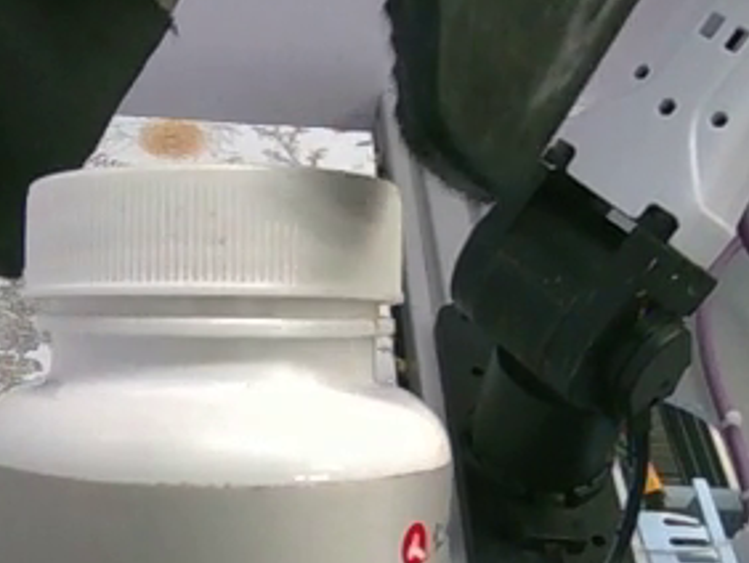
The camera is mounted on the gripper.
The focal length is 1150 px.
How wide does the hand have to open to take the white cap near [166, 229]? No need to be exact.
1 centimetre.
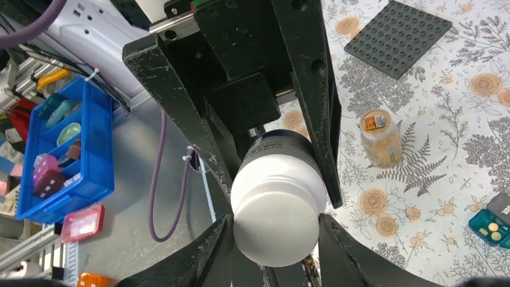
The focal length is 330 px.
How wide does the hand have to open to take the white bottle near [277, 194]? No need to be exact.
5 centimetres.
